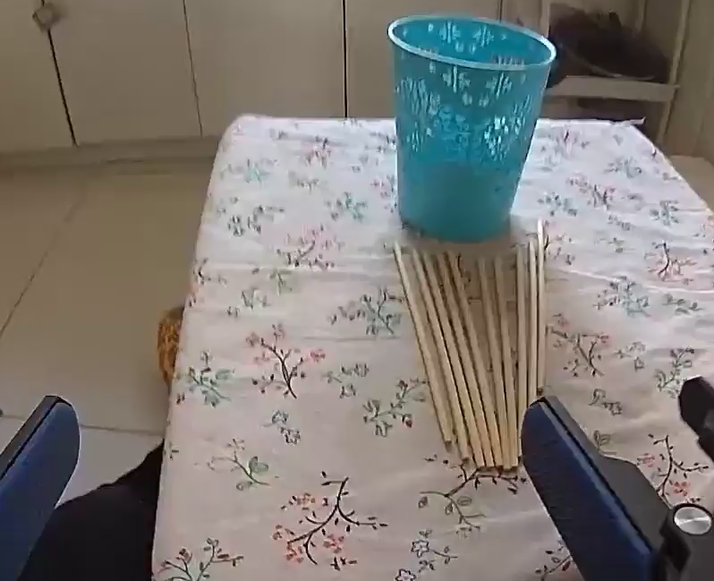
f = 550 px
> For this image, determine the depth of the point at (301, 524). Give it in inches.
The camera is separated from the point at (301, 524) by 10.4 inches.
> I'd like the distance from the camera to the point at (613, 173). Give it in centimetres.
The point at (613, 173) appears at a camera distance of 53.9 centimetres.
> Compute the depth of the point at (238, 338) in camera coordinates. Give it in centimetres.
Relative to the camera, the point at (238, 338) sits at a depth of 36.2 centimetres.
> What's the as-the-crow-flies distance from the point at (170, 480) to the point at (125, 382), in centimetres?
Straight-line distance, the point at (170, 480) to the point at (125, 382): 64.0 centimetres.
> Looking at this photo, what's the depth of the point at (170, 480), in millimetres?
The point at (170, 480) sits 277 millimetres from the camera.
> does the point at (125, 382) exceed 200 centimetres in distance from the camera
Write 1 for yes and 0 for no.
0
